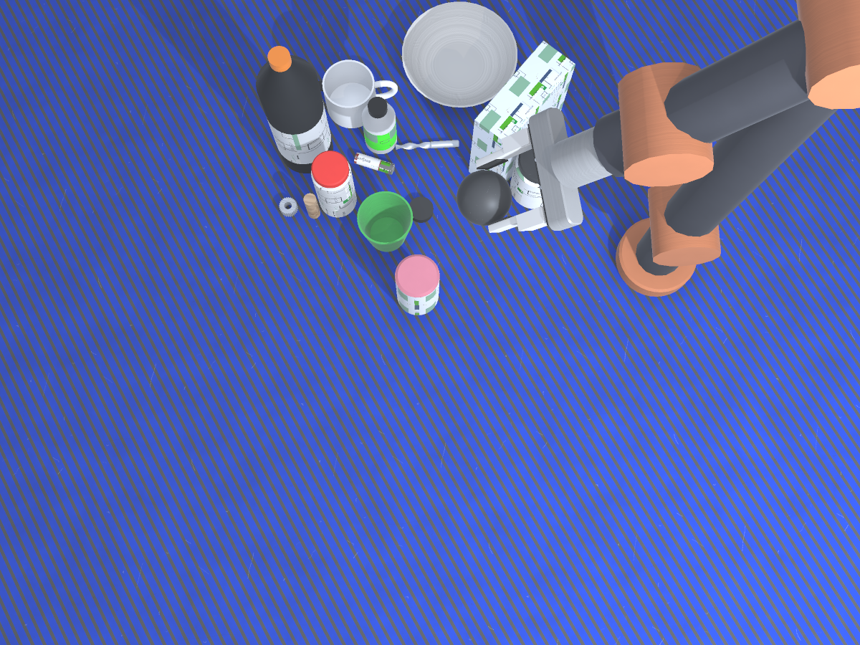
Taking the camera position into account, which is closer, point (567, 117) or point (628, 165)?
point (628, 165)

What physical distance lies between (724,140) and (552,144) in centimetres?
19.6

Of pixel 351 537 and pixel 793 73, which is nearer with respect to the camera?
pixel 793 73

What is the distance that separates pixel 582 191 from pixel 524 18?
12.74 inches

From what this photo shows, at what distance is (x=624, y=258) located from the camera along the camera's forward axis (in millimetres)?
1528

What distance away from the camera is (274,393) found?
151.3 cm

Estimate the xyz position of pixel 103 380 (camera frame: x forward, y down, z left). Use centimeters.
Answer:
(151.6, 9.1, 50.9)

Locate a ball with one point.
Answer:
(484,197)

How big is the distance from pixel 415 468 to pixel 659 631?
0.434 metres

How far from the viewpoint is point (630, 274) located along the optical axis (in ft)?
4.993

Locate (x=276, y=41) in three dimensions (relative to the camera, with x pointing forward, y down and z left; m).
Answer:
(1.646, -0.477, 0.260)

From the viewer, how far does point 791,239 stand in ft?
5.159

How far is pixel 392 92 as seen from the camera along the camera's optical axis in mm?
1587

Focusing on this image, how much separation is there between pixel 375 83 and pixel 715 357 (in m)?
0.694

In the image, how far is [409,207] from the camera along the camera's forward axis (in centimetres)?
149.6

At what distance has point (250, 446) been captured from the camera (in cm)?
149.4

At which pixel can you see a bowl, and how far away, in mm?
[459,54], 1638 mm

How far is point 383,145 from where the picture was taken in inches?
61.70
